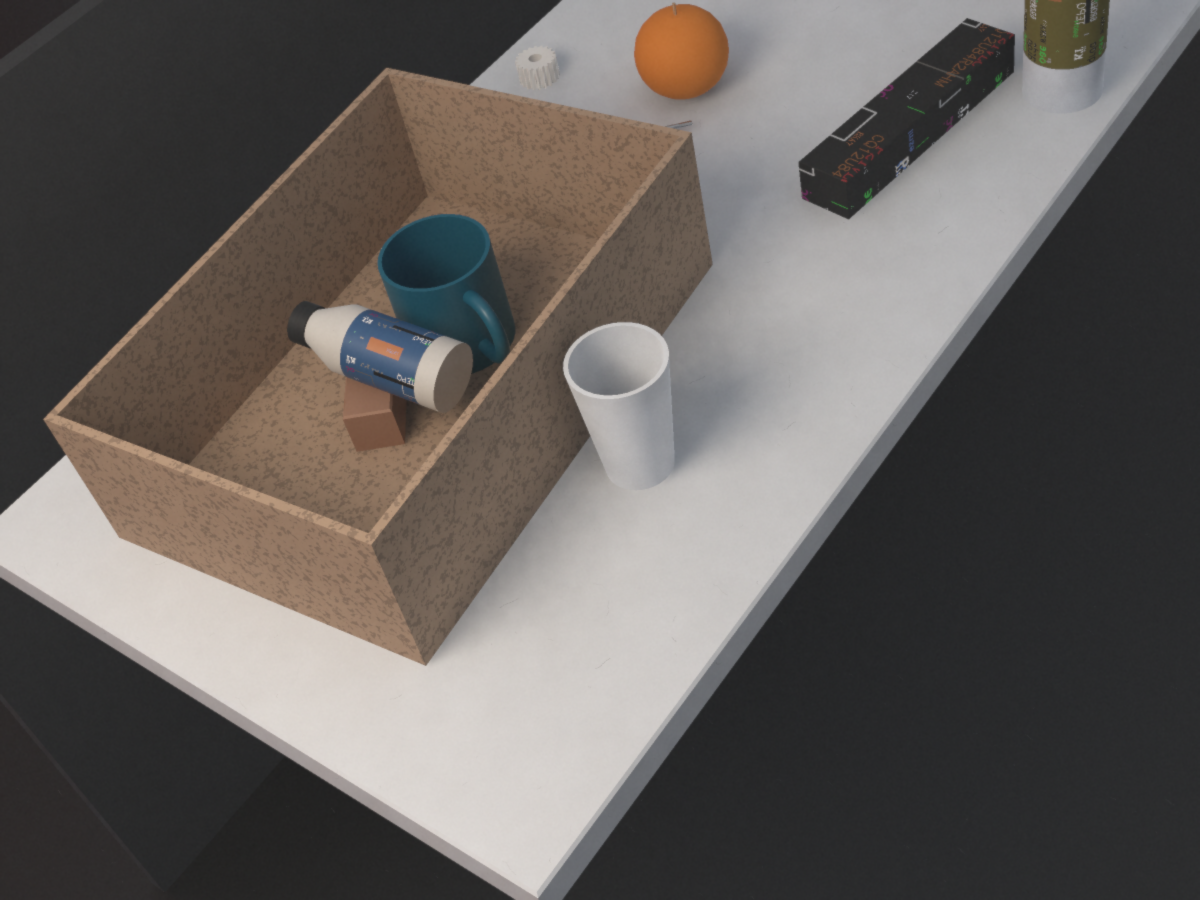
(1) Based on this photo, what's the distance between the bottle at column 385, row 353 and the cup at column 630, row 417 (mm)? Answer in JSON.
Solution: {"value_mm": 180}
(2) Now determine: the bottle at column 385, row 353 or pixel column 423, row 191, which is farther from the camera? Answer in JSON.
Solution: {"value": "pixel column 423, row 191"}
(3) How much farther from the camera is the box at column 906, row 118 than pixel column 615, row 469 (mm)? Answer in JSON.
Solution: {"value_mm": 159}
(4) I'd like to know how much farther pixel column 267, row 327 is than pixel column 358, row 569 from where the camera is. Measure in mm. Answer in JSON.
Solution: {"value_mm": 233}
